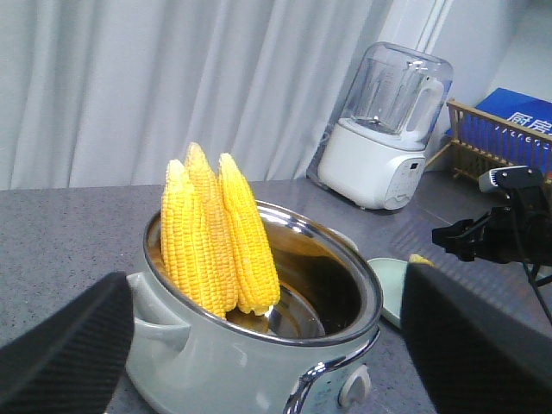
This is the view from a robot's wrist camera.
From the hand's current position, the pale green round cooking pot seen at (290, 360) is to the right.
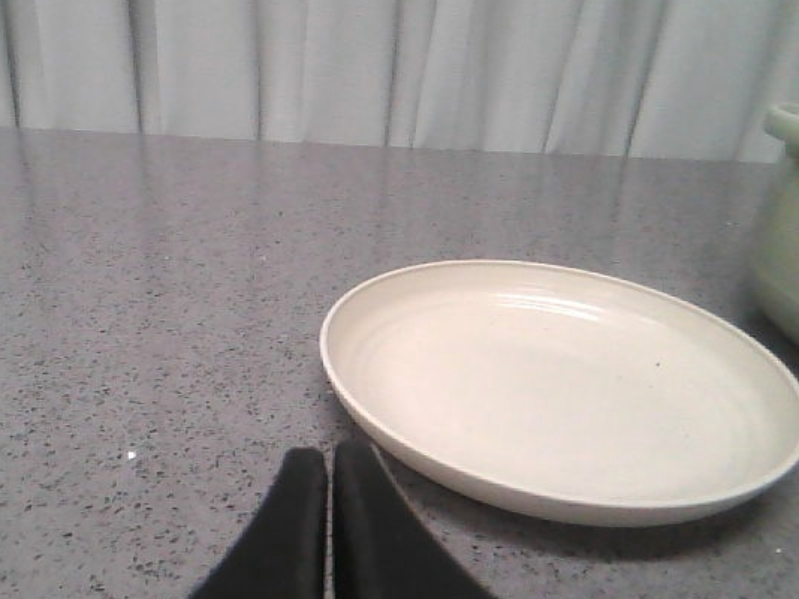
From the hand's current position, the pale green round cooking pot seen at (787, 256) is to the right.
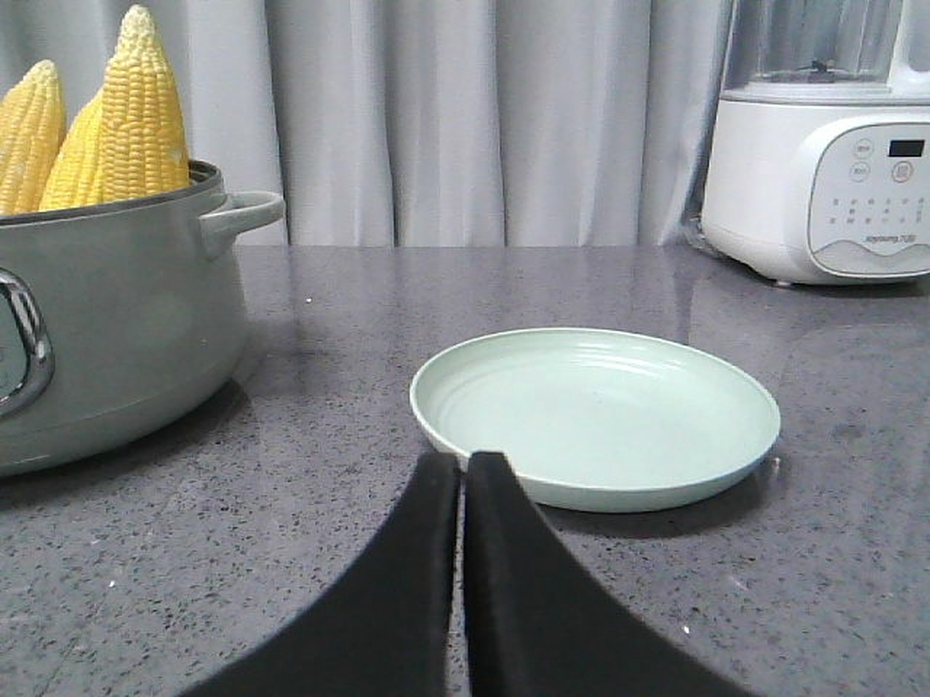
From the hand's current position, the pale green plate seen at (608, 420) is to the right.
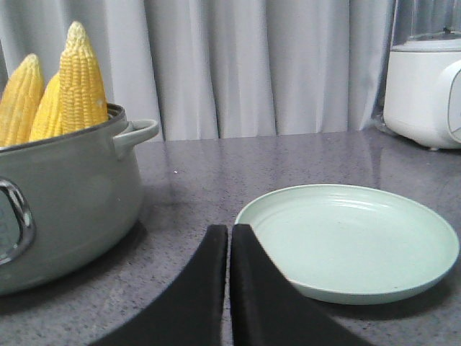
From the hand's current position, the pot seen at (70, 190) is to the left.
